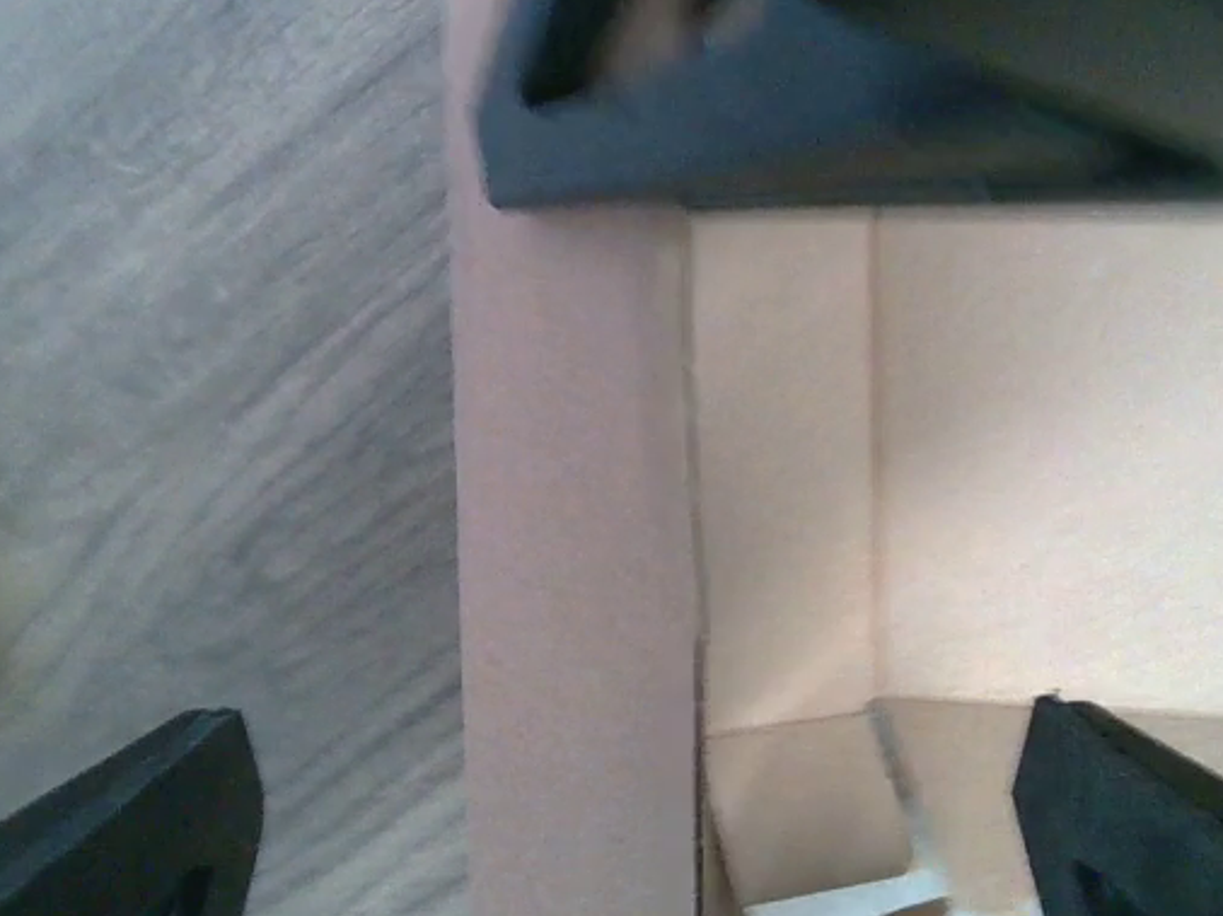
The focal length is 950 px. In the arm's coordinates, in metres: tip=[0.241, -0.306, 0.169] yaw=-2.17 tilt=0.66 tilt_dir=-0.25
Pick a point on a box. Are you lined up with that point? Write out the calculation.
Box: pixel (803, 470)
Spot straight below the gripper: (659, 748)
Gap right in the image ~ 0.003 m
Gap up in the image ~ 0.047 m
Image right, in the arm's axes = (cos(yaw), sin(yaw)) = (cos(-2.17), sin(-2.17)) = (-0.564, -0.826)
Image up, in the arm's axes = (-sin(yaw), cos(yaw)) = (0.826, -0.564)
Move = gap right * image right + gap up * image up = 0.003 * (-0.564, -0.826) + 0.047 * (0.826, -0.564) = (0.037, -0.029) m
New position = tip + move = (0.241, -0.306) + (0.037, -0.029) = (0.278, -0.335) m
Distance to move = sqrt(0.037**2 + (-0.029)**2) = 0.047 m
Lined up (within 0.02 m)? 0.047 >= 0.02, so no
